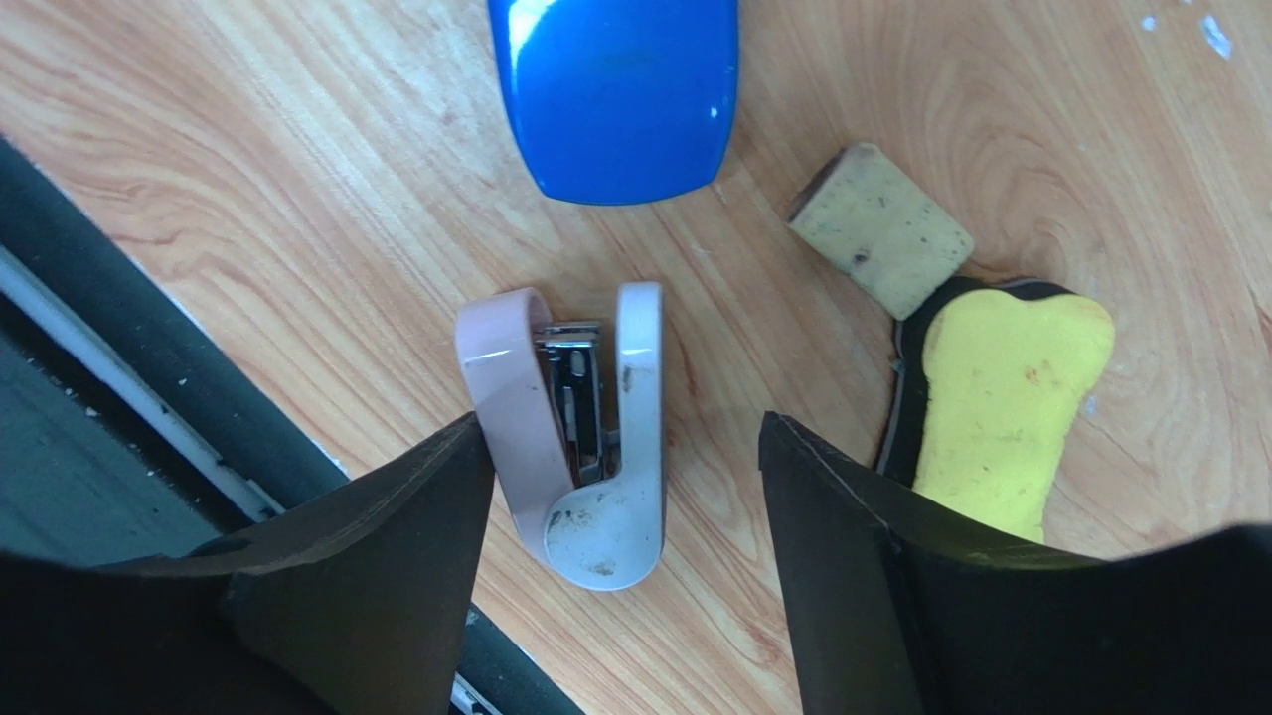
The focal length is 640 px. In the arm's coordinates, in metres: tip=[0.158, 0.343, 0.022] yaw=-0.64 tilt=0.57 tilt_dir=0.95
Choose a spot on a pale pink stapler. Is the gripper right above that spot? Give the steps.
Pale pink stapler: at (580, 470)
Going straight down, the gripper lands at: (625, 428)
Gap right in the image ≈ -0.009 m
Gap up in the image ≈ 0.000 m
Image right, in the arm's axes = (cos(yaw), sin(yaw)) = (cos(-0.64), sin(-0.64)) = (0.802, -0.597)
Image up, in the arm's axes = (-sin(yaw), cos(yaw)) = (0.597, 0.802)
Move = gap right × image right + gap up × image up = -0.009 × (0.802, -0.597) + 0.000 × (0.597, 0.802) = (-0.007, 0.005) m
Target = tip + move = (0.158, 0.343) + (-0.007, 0.005) = (0.151, 0.348) m
Distance to move = √((-0.007)² + 0.005²) = 0.009 m
Lined up (within 0.02 m)? 0.009 < 0.02, so yes
